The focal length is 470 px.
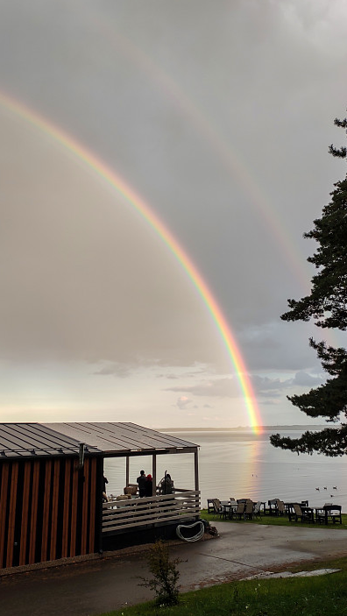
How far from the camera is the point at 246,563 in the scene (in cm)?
1214

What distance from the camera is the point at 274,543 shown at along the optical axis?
1476cm

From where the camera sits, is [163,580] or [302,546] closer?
[163,580]

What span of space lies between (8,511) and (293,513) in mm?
13547

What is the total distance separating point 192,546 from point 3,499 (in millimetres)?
6203

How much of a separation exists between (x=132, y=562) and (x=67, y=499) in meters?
2.51

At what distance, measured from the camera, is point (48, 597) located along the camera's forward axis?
1000 cm

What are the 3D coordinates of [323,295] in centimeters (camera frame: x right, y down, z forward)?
(386, -31, 1219)

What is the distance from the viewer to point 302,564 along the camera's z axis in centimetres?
1167

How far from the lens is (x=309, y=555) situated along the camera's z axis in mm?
12822

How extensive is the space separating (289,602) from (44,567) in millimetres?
7680

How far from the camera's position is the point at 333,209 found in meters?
11.9

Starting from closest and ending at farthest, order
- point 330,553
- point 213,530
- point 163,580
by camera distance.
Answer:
point 163,580 → point 330,553 → point 213,530

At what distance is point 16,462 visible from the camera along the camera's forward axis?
491 inches

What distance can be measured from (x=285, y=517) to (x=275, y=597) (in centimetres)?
1640

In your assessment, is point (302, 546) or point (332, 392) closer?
point (332, 392)

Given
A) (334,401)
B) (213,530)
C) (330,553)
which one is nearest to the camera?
(334,401)

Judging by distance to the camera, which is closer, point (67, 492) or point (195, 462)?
point (67, 492)

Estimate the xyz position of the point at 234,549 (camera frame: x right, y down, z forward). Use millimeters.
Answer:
(1817, 7218, 13996)

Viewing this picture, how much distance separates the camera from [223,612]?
709cm

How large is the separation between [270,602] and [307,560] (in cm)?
565

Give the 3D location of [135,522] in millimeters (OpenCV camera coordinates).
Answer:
(-1207, 6808, 14893)

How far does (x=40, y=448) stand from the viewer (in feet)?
44.6
